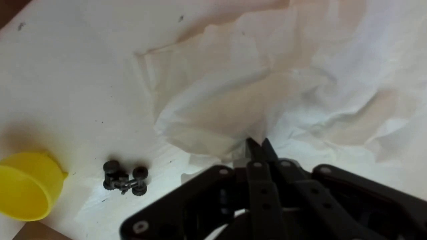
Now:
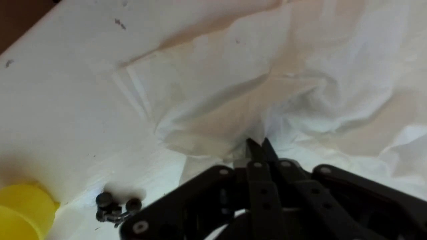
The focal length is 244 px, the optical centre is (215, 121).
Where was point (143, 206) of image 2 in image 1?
[149, 176]
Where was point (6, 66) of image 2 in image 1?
[18, 29]
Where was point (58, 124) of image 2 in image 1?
[67, 89]
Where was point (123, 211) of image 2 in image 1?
[130, 178]
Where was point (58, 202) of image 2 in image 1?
[66, 172]
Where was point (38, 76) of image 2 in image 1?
[49, 39]
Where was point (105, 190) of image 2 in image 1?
[112, 158]
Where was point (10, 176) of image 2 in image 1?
[20, 145]
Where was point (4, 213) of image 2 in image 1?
[15, 180]
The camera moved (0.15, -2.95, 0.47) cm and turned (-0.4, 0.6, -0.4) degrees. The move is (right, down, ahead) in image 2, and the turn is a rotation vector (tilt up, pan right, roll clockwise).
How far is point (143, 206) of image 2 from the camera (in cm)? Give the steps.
Same point in image 1: (149, 176)
Lens distortion: small
With the camera's turn undone = (149, 176) rotated by (0.4, -0.6, 0.4) degrees = (146, 174)
Parallax in y = 174 - 206 = -32 px
Pixels from centre = 174 - 121 = 53 px
Depth = (focal length * move down - pixels from centre * move ahead) / parallax = (244 * (-2.95) - 53 * 0.47) / (-32) = (-719.8 - 24.91) / (-32) = -744.71 / (-32) = 23.3 cm
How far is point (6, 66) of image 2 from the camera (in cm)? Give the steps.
Same point in image 1: (18, 29)
Lens distortion: small
With the camera's turn undone = (18, 29) rotated by (0.4, -0.6, 0.4) degrees = (14, 25)
Parallax in y = 25 - 66 = -41 px
Pixels from centre = 25 - 121 = -96 px
Depth = (focal length * move down - pixels from centre * move ahead) / parallax = (244 * (-2.95) - (-96) * 0.47) / (-41) = (-719.8 - (-45.12)) / (-41) = -674.68 / (-41) = 16.5 cm
